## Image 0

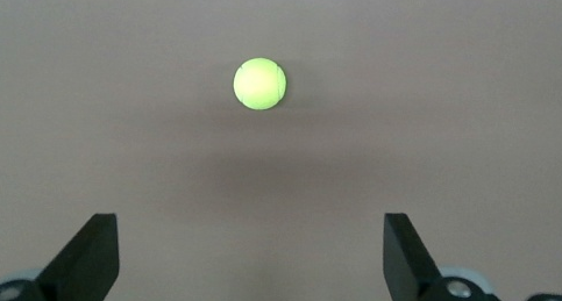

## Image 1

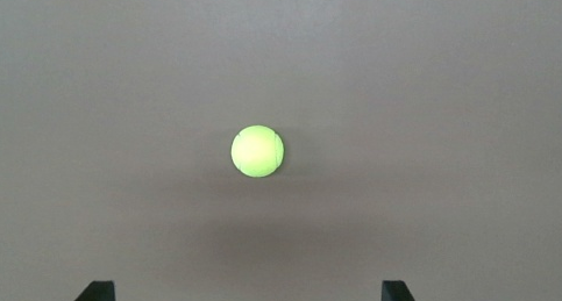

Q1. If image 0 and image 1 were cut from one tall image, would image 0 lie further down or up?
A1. down

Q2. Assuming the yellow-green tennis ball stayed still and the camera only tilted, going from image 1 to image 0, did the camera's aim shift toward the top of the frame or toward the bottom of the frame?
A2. toward the bottom of the frame

